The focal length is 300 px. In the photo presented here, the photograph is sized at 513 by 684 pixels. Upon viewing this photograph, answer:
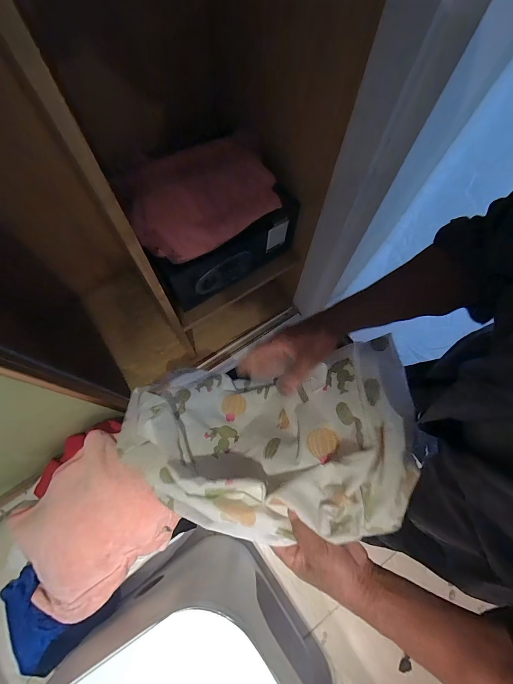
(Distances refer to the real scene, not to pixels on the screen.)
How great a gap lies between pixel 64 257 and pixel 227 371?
0.630m

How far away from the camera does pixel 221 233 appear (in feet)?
2.348

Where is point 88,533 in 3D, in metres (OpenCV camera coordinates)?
(-0.382, 0.434, 0.684)

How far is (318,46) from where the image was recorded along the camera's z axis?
24.20 inches

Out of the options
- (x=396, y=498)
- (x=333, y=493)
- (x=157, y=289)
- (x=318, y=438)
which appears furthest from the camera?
(x=157, y=289)

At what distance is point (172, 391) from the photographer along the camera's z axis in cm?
54.2

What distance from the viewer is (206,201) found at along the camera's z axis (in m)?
0.705

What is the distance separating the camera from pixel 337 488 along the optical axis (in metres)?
0.407

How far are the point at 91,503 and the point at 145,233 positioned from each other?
63.5 cm

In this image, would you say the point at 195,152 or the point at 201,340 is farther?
the point at 201,340

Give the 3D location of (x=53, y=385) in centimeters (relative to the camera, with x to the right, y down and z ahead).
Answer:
(-38.4, 8.2, 57.1)

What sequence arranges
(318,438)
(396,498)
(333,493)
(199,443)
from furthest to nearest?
(199,443) > (318,438) > (333,493) > (396,498)

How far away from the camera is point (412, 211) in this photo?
63.9 cm

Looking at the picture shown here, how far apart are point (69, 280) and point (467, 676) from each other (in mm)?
1184

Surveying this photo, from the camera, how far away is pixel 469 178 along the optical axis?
526mm

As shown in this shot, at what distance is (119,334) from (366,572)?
0.996 metres

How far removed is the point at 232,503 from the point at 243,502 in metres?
0.015

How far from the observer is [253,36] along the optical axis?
568mm

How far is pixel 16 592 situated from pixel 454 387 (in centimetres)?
111.0

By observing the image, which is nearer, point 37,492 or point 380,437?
point 380,437

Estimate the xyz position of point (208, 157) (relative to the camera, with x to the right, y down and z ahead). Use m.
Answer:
(-0.112, -0.425, 0.702)

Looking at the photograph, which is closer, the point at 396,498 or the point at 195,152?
the point at 396,498

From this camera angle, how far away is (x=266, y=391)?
585mm
